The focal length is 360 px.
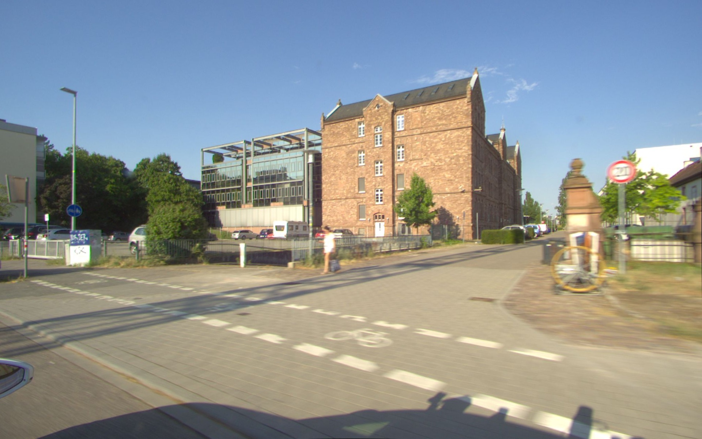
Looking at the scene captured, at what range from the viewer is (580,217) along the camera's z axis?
39.5 feet

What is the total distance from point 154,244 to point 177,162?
5957 cm

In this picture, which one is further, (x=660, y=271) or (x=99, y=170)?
(x=99, y=170)

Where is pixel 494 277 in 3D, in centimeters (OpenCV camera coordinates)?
(457, 156, 1149)

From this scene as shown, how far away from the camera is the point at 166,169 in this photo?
6612cm

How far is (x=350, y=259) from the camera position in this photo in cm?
1768

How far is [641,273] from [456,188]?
35.4 meters

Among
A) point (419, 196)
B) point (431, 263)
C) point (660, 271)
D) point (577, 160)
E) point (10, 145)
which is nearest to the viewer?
point (660, 271)

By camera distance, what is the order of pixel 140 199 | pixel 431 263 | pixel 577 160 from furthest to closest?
pixel 140 199 > pixel 431 263 > pixel 577 160

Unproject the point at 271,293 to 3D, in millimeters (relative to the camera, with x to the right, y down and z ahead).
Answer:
(-1948, 1584, 8781)

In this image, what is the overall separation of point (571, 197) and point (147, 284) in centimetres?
1392

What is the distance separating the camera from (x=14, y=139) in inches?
1916

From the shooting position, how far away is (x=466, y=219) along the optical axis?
144 feet

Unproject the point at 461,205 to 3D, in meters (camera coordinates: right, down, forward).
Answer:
(13.56, -2.48, 44.12)

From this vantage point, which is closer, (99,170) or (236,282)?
(236,282)

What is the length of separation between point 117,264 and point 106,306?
948cm

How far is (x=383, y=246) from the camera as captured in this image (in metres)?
22.2

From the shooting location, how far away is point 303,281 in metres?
11.1

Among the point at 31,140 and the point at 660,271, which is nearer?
the point at 660,271

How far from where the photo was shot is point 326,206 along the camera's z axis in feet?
180

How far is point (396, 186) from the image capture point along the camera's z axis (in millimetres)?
48745

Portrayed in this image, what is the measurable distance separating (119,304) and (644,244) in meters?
15.0

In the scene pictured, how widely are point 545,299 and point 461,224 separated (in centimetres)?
3729
